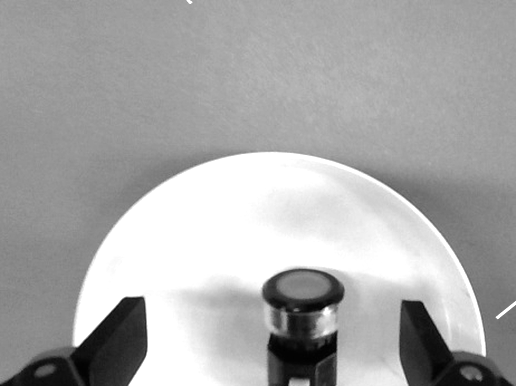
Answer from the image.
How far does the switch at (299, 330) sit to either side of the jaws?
Right 9 mm.
